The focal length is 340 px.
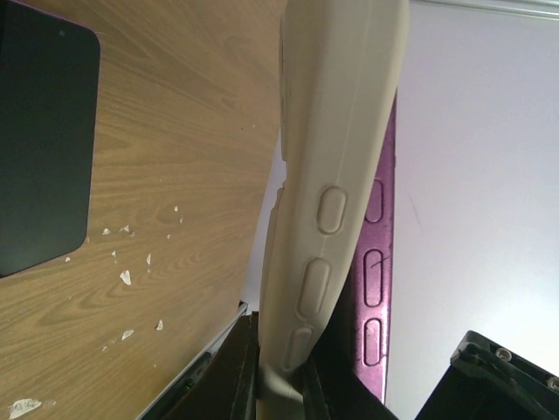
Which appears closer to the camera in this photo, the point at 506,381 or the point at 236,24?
the point at 506,381

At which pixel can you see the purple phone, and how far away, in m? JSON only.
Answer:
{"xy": [377, 263], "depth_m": 0.063}

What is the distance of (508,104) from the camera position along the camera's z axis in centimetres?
63.8

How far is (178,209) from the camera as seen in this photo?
38.2 cm

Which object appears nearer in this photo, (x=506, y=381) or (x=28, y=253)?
(x=506, y=381)

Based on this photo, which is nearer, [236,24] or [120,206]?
[120,206]

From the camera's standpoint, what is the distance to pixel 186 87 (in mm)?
332

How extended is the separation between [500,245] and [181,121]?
647 mm

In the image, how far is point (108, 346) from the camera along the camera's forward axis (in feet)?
1.06

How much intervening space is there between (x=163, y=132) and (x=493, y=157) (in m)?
0.62

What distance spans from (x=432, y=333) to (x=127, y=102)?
0.72m

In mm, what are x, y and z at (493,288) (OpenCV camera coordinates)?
(434, 150, 682)

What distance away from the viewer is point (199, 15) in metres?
0.32

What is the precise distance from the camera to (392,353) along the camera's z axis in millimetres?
747

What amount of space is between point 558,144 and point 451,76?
23.1 cm

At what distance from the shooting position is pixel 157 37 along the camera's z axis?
27.3 centimetres

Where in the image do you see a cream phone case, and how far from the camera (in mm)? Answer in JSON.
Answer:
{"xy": [336, 175], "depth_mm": 47}

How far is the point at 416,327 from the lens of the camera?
0.73 meters

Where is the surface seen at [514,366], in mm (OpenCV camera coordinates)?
(106, 69, 153)
